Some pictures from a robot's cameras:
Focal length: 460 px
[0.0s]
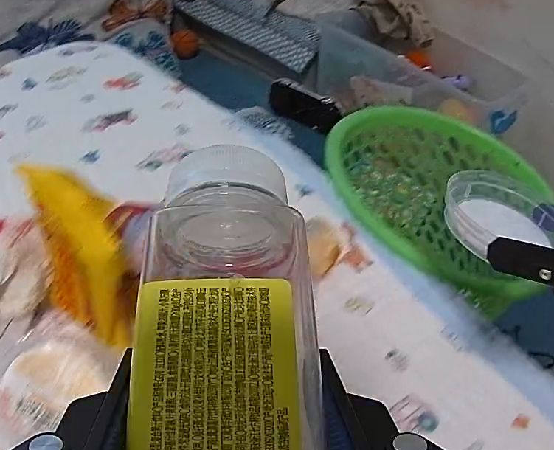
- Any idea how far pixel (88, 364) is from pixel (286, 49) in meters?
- About 1.016 m.
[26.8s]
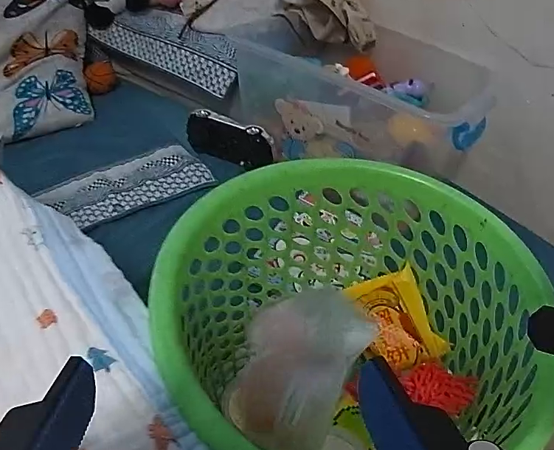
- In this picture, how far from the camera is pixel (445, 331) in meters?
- About 0.376 m.
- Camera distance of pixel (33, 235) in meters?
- About 0.274 m.
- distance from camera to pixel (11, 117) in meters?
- About 0.866 m.
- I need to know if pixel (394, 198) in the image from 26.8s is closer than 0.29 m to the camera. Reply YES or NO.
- NO.
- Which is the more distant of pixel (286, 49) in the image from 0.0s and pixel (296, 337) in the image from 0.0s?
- Pixel (286, 49) in the image from 0.0s.
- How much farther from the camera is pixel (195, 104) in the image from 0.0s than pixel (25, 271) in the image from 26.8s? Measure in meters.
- 0.207 m.
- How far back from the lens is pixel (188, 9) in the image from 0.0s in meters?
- About 1.252 m.
